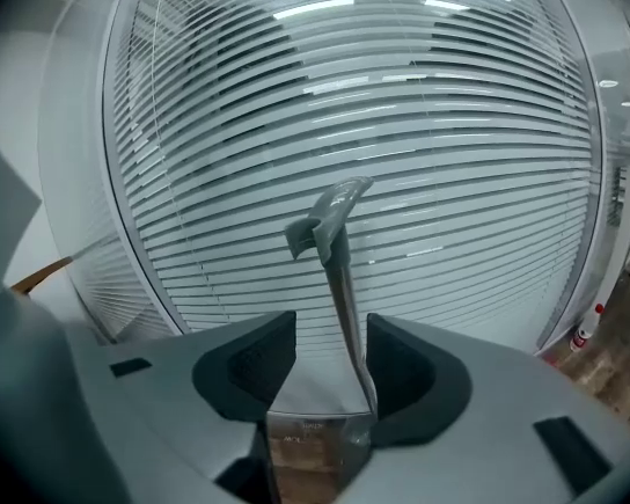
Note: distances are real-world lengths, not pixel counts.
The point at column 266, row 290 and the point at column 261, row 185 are 6 inches apart.
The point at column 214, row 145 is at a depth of 8 inches.
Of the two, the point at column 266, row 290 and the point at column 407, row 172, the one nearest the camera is the point at column 407, row 172.
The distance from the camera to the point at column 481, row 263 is 8 inches.
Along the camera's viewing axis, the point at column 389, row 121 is 6 inches out.
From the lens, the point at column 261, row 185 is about 8 inches away.
